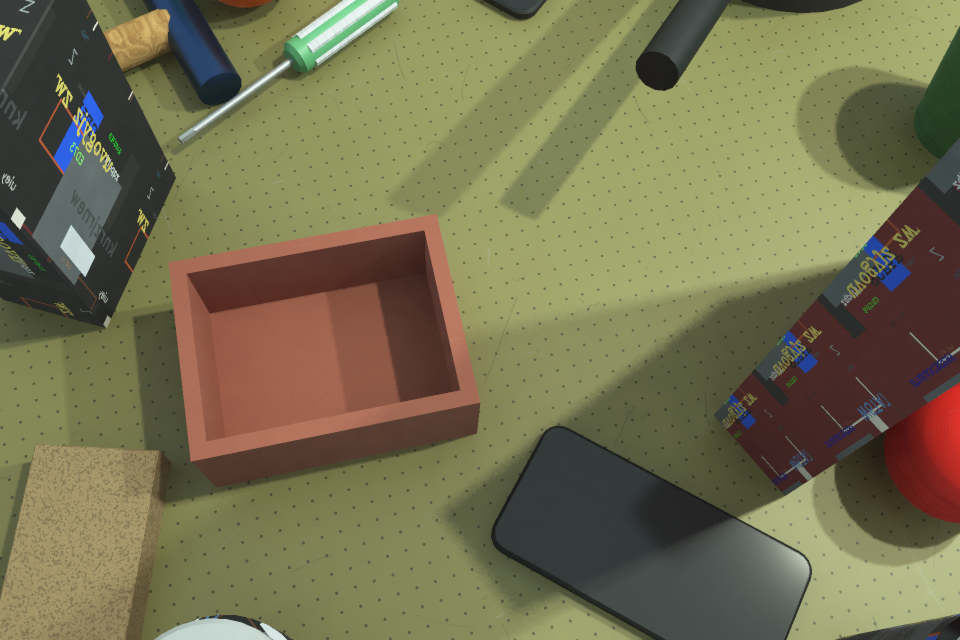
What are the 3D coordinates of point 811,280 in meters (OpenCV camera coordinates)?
(0.187, -0.022, 0.543)

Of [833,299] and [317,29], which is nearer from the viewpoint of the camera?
[833,299]

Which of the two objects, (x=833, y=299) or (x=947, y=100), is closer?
(x=833, y=299)

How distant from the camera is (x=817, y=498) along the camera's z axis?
496mm

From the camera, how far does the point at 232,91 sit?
1.873 ft

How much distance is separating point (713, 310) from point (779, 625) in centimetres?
16.9

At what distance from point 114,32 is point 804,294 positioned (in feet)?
1.392

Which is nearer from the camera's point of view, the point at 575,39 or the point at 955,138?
the point at 955,138

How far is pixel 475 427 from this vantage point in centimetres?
49.2

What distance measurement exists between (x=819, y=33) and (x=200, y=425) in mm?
445

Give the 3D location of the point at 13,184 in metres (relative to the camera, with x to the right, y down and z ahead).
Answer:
(-0.193, -0.056, 0.399)

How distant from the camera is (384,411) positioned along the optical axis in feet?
1.478

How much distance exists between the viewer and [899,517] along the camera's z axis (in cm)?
49.3

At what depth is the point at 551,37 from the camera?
602 mm

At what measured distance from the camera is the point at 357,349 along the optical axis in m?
0.516

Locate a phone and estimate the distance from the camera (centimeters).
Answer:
(647, 547), 47.5 centimeters

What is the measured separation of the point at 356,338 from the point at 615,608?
19.2 centimetres

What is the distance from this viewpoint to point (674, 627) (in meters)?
0.461
